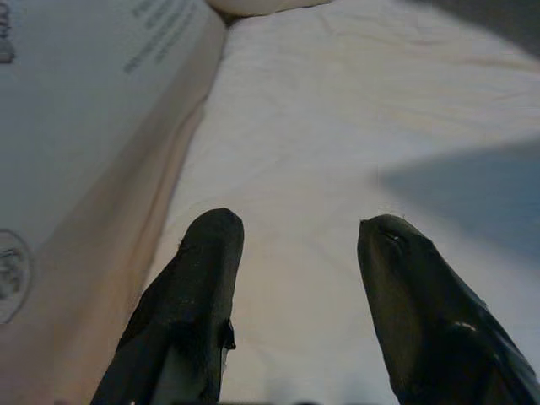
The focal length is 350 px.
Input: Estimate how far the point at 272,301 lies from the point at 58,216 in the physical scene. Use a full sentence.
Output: The distance separating the point at 58,216 and the point at 272,301 is roughly 20.0 cm.
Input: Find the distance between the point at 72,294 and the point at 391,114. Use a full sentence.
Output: Going straight from the point at 72,294 to the point at 391,114 covers 42.7 cm.
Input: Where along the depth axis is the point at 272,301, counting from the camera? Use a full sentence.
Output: The range from the camera to the point at 272,301 is 29.8 cm.
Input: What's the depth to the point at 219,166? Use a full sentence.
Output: The point at 219,166 is at a depth of 46.5 cm.
